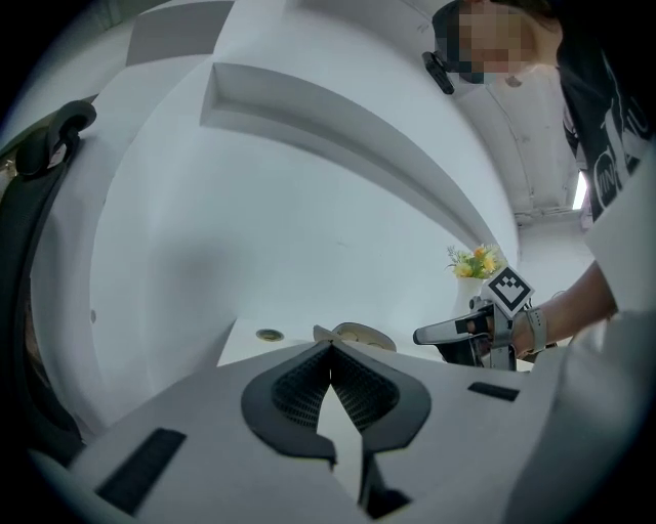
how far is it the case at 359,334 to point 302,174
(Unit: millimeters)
Best guess: 506 millimeters.
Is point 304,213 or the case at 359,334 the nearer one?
That's the case at 359,334.
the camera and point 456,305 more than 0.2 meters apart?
Yes
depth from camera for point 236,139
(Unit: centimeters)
About 38.0 centimeters from the camera.
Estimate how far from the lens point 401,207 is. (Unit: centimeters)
It's roughly 65.2 centimeters from the lens.
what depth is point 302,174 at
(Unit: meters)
Roughly 0.471 meters from the viewpoint.
